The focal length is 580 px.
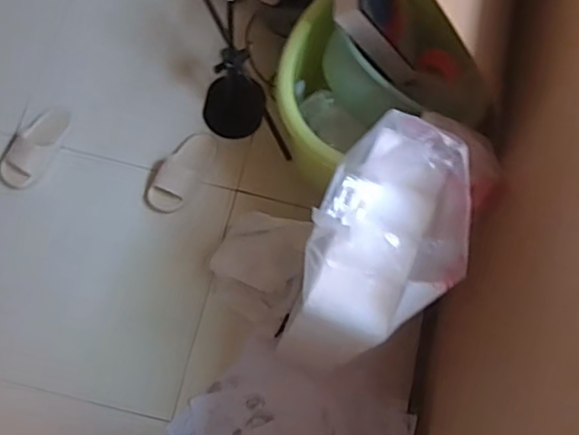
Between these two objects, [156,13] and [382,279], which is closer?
[382,279]

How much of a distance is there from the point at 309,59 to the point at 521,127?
53.9 centimetres

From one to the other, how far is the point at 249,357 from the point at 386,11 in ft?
2.768

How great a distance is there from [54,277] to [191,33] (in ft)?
2.728

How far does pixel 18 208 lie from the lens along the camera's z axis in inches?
60.41

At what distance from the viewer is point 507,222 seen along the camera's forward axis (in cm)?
108.9

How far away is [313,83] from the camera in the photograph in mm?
1464

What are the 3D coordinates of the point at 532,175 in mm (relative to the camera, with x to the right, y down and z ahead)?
(426, -71, 1027)

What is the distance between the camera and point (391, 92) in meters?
1.213

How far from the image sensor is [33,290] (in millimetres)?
1633

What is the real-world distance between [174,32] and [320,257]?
117.7 cm

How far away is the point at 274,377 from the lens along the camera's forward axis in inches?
53.85

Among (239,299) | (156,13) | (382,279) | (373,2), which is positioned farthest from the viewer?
(156,13)

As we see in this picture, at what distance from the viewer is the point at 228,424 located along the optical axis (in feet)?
4.359

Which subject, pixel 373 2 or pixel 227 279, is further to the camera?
pixel 227 279

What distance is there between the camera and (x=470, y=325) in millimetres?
1160

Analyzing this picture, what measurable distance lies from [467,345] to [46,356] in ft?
4.034

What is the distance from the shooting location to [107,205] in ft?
5.723

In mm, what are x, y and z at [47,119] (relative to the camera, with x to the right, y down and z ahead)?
(-650, -257, 1567)

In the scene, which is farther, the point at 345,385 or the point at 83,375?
the point at 83,375

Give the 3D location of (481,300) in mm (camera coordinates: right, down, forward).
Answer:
(383, 168, 1143)

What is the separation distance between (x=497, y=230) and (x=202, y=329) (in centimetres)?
72.6

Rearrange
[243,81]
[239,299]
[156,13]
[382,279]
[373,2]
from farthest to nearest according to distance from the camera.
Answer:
[156,13], [243,81], [239,299], [373,2], [382,279]
